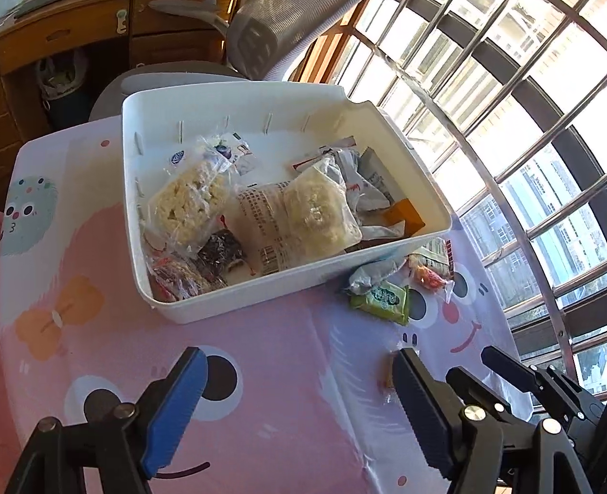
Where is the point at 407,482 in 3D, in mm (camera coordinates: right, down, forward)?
(119, 256, 234)

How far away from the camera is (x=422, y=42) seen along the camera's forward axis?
51.6cm

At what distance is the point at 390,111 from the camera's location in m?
0.679

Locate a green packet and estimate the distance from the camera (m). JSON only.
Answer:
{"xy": [381, 300], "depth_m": 0.311}

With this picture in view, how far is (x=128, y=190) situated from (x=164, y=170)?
0.400 feet

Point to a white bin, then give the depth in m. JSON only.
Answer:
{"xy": [212, 300], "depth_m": 0.192}

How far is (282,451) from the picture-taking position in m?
0.221

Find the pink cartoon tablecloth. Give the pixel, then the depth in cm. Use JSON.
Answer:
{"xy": [278, 382], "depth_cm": 25.3}

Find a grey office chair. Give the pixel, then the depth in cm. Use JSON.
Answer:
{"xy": [298, 22], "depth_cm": 48.6}

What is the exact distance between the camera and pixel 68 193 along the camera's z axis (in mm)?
266

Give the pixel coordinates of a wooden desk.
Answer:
[58, 47]

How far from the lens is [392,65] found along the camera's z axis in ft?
1.990

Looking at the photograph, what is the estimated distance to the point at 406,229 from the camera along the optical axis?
0.345 metres

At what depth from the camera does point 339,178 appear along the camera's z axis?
0.264 metres

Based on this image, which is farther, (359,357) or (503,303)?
(503,303)

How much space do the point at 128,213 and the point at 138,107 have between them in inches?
6.24

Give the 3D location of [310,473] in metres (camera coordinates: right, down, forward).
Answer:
(0.008, 0.210, 0.217)

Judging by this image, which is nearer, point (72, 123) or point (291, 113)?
point (291, 113)

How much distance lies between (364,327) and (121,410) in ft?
0.894

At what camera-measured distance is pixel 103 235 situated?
26.1 centimetres

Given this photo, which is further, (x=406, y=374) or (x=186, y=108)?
(x=186, y=108)

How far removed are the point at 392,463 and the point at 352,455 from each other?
5.2 cm
